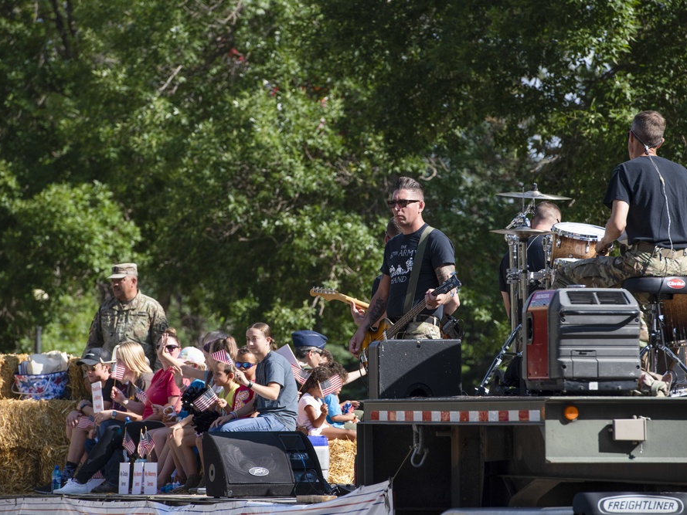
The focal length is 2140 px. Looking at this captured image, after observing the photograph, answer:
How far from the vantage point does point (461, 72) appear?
95.5 feet

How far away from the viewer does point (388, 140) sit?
3156 cm

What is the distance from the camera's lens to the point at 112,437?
66.9 feet

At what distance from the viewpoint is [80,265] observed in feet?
147

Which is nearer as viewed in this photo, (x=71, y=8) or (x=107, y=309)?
(x=107, y=309)

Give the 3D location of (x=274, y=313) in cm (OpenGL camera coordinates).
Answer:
(-121, -98, -3769)

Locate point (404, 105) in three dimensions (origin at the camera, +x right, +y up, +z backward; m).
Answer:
(0.88, 2.20, -30.87)

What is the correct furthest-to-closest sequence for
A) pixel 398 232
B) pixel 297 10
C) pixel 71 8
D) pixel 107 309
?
1. pixel 71 8
2. pixel 297 10
3. pixel 107 309
4. pixel 398 232

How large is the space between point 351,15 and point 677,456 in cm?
2188

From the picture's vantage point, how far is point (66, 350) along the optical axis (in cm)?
5091

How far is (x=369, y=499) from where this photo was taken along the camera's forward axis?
1216 centimetres

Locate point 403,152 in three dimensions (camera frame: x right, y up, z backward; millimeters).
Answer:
(891, 1553, -31559)

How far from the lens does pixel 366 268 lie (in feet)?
124

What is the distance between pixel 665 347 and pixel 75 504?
21.3 ft

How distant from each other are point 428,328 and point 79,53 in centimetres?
3843

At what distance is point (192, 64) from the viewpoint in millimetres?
45673

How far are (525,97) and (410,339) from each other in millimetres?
14895

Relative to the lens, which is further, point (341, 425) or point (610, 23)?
point (610, 23)

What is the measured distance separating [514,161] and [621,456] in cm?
3355

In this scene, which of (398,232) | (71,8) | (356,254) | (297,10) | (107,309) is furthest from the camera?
(71,8)

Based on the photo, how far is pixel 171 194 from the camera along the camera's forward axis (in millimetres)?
41767

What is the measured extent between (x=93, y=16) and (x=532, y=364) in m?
36.6

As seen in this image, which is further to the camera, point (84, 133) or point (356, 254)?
point (84, 133)
